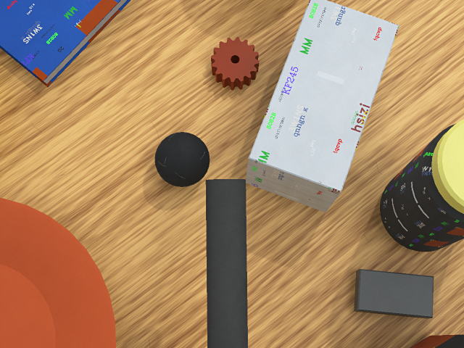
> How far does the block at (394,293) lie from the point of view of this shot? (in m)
It's 0.481 m away.
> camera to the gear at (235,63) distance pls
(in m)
Depth: 0.536 m.
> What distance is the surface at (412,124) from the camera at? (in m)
0.527 m.
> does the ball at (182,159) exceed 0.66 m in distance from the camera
no
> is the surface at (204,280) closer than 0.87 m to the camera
yes
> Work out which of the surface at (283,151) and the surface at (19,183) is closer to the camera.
The surface at (283,151) is nearer.
